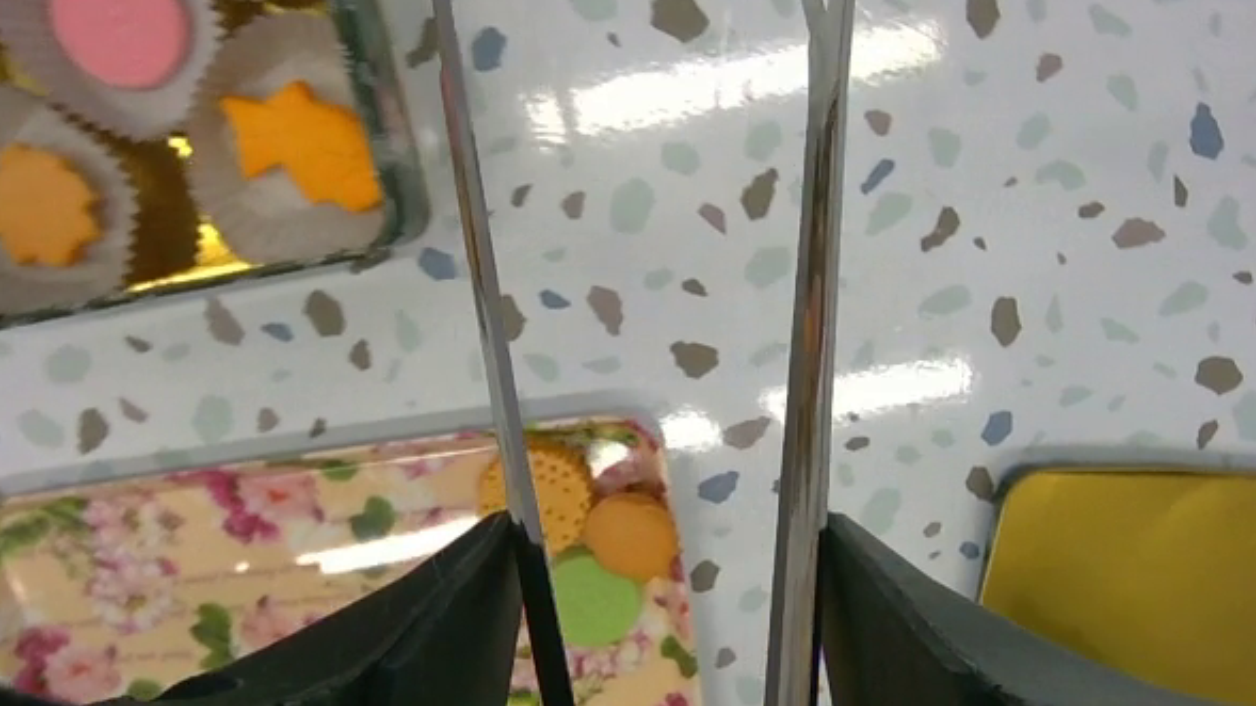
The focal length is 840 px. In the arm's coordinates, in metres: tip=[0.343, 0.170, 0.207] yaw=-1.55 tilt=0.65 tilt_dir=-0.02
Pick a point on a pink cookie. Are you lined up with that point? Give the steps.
Pink cookie: at (120, 13)
Going straight down, the gripper lands at: (659, 366)
Gap right in the picture ≈ -0.182 m
Gap up in the picture ≈ 0.125 m
Picture right, in the arm's axes = (cos(yaw), sin(yaw)) = (cos(-1.55), sin(-1.55)) = (0.021, -1.000)
Picture up, in the arm's axes = (-sin(yaw), cos(yaw)) = (1.000, 0.021)
Move = gap right × picture right + gap up × picture up = -0.182 × (0.021, -1.000) + 0.125 × (1.000, 0.021) = (0.121, 0.185) m
New position = tip + move = (0.343, 0.170) + (0.121, 0.185) = (0.464, 0.355) m
Length of the move = √(0.121² + 0.185²) = 0.221 m
Lined up (within 0.02 m)? 0.221 ≥ 0.02, so no
